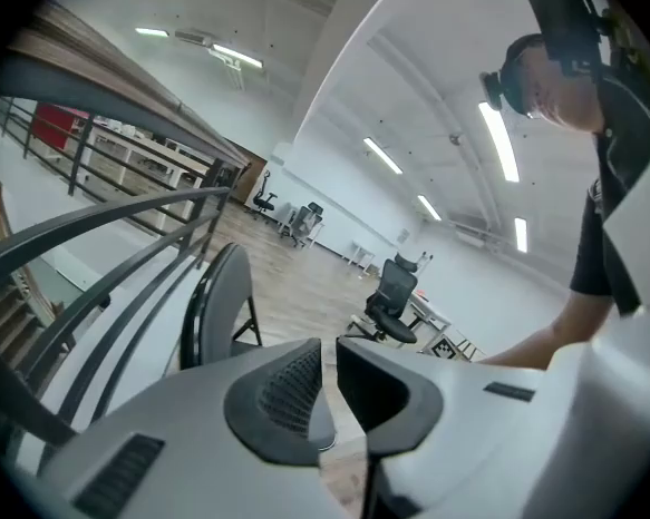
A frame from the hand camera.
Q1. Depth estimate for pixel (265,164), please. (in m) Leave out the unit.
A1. 4.06

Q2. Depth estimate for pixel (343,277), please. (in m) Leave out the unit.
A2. 3.87

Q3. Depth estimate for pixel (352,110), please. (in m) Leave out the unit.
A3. 2.96

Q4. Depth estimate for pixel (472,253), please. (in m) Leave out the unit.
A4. 4.33

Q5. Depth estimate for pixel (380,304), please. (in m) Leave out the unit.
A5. 1.78

